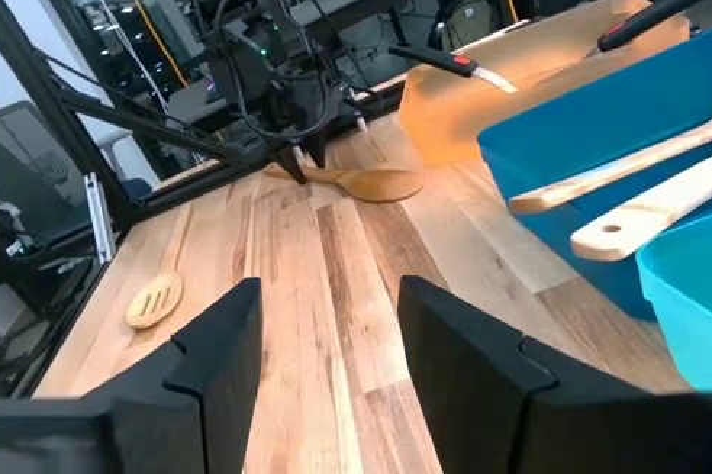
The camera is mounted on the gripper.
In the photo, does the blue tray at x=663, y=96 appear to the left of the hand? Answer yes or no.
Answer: No.
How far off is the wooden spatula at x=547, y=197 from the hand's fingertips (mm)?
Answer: 175 mm.
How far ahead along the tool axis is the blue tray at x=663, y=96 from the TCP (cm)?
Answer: 29.2 cm.
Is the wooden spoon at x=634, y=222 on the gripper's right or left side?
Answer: Right.
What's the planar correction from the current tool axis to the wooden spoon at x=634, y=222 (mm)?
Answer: Right by 144 mm and down by 24 mm.
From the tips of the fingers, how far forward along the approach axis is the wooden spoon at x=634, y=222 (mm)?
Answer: 103 mm.
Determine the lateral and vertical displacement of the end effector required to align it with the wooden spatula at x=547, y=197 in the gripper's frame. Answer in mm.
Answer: Right by 116 mm and down by 21 mm.
